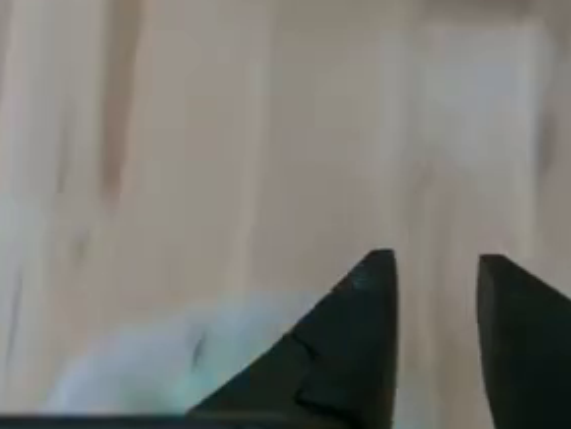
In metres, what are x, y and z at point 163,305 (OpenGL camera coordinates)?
(-0.040, -0.031, -0.236)

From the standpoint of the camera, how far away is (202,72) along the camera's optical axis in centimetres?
24.6

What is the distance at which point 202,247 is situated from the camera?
23.7cm

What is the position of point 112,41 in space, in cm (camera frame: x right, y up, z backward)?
(-6.3, 6.5, -25.3)

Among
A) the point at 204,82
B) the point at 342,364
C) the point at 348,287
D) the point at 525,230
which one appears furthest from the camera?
the point at 204,82

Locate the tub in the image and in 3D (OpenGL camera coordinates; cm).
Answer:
[167,362], at (-3.8, -5.0, -23.3)

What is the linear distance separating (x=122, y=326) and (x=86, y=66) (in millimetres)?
96

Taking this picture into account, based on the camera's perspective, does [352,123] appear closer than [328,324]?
No

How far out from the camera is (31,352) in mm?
241

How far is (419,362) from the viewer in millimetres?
221

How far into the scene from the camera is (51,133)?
0.251 metres

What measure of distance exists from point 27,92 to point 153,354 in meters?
0.107

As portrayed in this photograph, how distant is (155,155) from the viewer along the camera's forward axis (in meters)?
0.244

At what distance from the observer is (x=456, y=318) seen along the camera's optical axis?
0.221 metres

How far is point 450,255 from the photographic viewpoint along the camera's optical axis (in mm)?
224

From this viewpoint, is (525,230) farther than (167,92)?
No

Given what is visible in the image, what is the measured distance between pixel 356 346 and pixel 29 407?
0.196 meters

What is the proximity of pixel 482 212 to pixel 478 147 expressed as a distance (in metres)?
0.024
